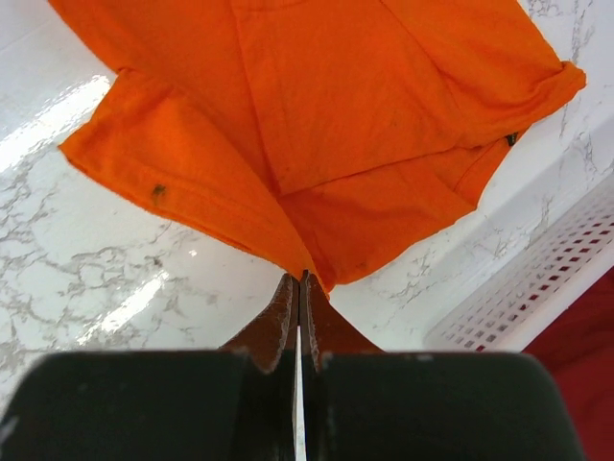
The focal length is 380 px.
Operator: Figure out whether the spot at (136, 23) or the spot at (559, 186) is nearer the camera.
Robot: spot at (136, 23)
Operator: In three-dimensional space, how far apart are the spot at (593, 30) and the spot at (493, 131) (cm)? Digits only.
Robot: 15.2
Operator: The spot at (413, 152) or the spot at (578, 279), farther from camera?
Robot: spot at (413, 152)
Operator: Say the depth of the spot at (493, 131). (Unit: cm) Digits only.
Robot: 29.9
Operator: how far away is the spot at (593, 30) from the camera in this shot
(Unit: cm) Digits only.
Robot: 33.5
